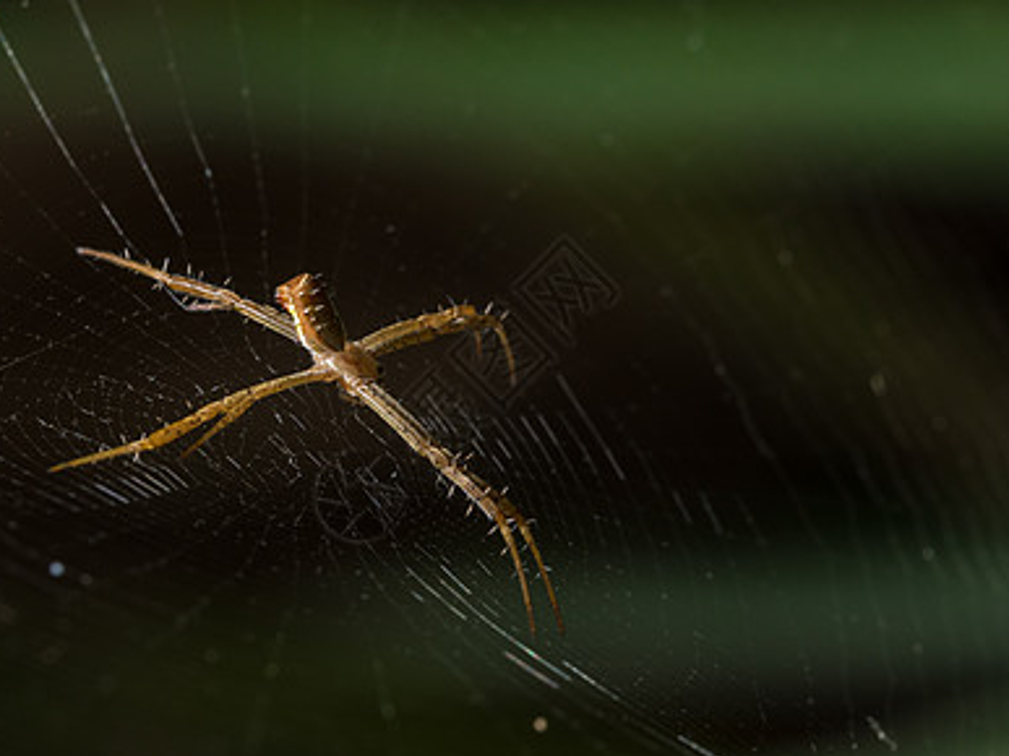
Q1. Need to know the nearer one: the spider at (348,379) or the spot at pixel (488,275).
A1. the spider at (348,379)

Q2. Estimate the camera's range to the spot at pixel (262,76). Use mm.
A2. 102 millimetres

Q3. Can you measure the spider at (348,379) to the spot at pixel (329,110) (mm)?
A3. 19 millimetres

